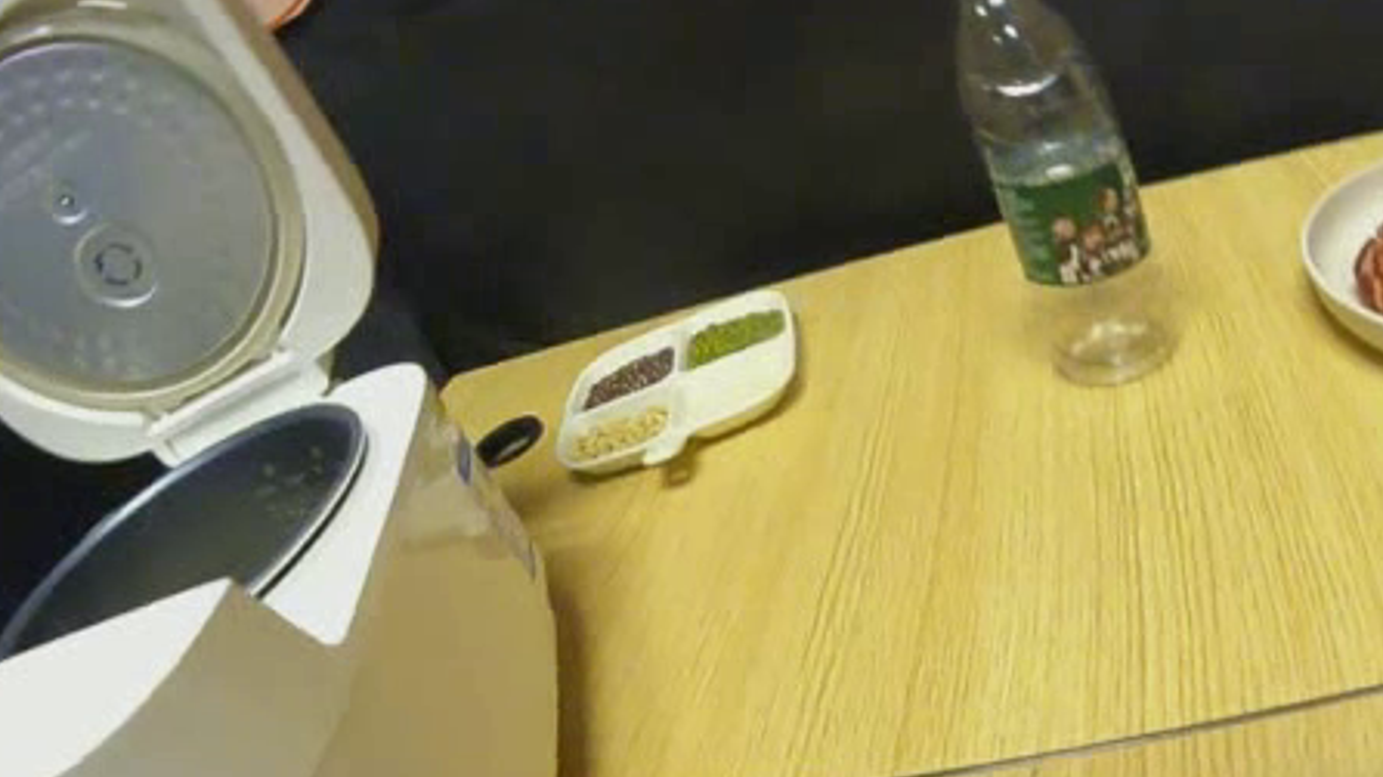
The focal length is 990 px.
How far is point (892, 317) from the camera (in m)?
0.613
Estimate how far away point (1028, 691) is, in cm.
31.3
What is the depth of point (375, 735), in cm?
24.2
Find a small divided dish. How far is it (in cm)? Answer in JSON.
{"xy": [688, 376], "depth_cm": 64.0}
